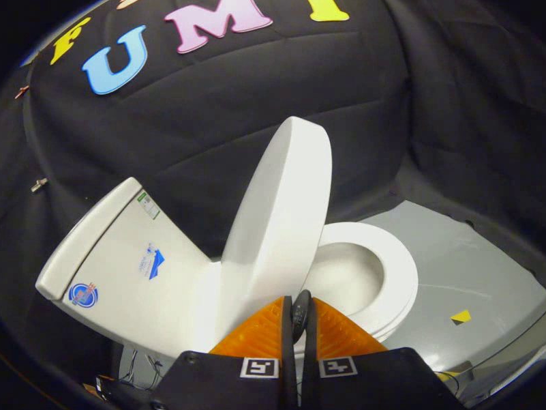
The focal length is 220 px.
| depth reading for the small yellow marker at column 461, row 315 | 0.382 m |
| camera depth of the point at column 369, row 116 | 0.763 m |
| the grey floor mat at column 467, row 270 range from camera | 0.471 m |
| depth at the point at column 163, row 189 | 0.844 m |
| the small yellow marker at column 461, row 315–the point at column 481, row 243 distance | 0.314 m |
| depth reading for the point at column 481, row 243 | 0.511 m |
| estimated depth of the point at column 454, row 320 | 0.382 m |
